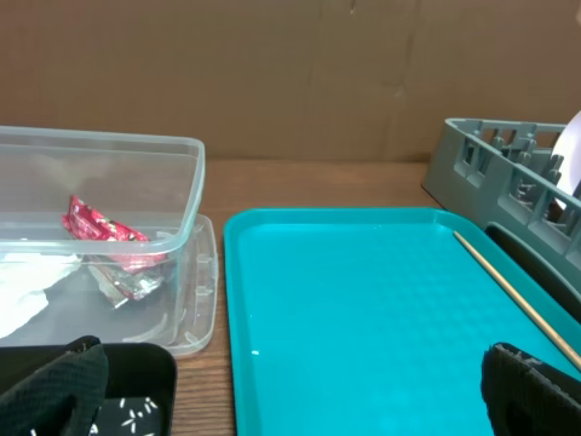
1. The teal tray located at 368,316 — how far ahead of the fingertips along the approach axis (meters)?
0.199m
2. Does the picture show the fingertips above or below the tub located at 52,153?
below
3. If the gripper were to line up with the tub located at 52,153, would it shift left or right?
left
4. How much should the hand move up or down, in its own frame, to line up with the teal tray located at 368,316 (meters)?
down 0.154m
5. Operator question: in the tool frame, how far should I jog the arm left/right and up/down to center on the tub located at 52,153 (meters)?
left 0.231m; down 0.034m
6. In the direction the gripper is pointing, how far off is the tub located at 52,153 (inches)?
11.3in
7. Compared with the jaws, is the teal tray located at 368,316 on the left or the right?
right
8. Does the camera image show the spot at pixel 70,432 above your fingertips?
no
